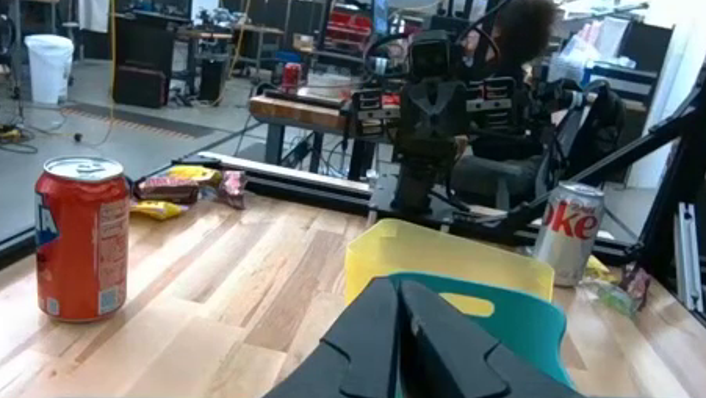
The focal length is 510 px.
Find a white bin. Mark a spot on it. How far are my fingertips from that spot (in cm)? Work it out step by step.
Where the fingertips would meet: at (400, 304), depth ≈ 11.0 cm
White bin: at (49, 47), depth ≈ 461.3 cm
Forward = object depth - fingertip depth = 461.3 - 11.0 = 450.3 cm
Right of the fingertips ≈ -280.5 cm
Down from the fingertips ≈ -156.0 cm
Straight-line distance = √(forward² + right² + down²) = √(450.3² + (-280.5)² + (-156.0)²) = 553.0 cm
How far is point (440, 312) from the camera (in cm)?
8.6
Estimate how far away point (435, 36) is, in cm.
56.7
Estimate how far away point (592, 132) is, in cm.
215.8
